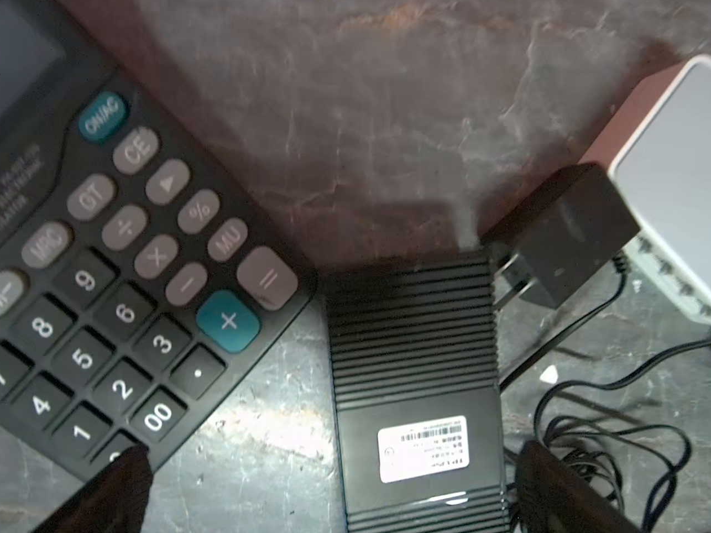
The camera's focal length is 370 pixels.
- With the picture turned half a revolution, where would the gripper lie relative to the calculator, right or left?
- Left.
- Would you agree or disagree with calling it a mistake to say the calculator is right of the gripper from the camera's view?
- Agree.
